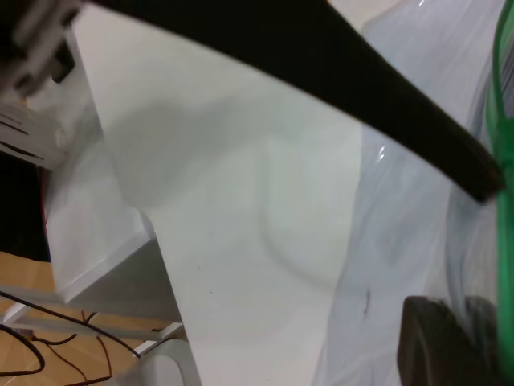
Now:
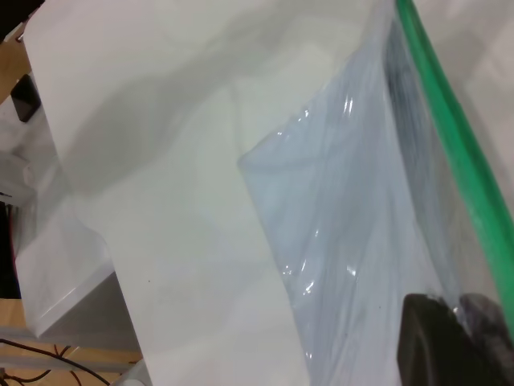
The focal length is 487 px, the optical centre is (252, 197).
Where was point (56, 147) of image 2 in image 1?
[100, 118]
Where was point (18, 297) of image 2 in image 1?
[48, 261]
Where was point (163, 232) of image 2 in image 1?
[215, 220]
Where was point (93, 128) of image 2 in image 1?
[140, 101]
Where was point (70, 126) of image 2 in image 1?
[115, 97]
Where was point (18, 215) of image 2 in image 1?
[50, 178]
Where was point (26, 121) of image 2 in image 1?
[59, 82]
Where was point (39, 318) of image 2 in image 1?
[69, 285]
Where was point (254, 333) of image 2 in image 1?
[317, 343]
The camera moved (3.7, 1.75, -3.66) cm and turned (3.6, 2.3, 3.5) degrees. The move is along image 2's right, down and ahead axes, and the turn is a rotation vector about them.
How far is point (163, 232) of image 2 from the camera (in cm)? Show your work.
Match in image 1: (215, 220)
Lens distortion: small
Without the rotation = (215, 220) rotated by (-3.6, -2.3, -3.5) degrees = (197, 254)
Disparity in x = 197 - 163 = 34 px
Pixels from centre = 197 - 252 = -55 px
Depth = (focal length · move right - pixels from centre · move ahead) / disparity = (487 · 3.7 - (-55) · (-3.66)) / 34 = (1801.9 - 201.3) / 34 = 1600.6 / 34 = 47.1 cm
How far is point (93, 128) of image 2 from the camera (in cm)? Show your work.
Match in image 1: (140, 101)
Lens distortion: small
Without the rotation = (140, 101) rotated by (-3.6, -2.3, -3.5) degrees = (116, 139)
Disparity in x = 116 - 93 = 23 px
Pixels from centre = 116 - 252 = -136 px
Depth = (focal length · move right - pixels from centre · move ahead) / disparity = (487 · 3.7 - (-136) · (-3.66)) / 23 = (1801.9 - 497.76) / 23 = 1304.14 / 23 = 56.7 cm
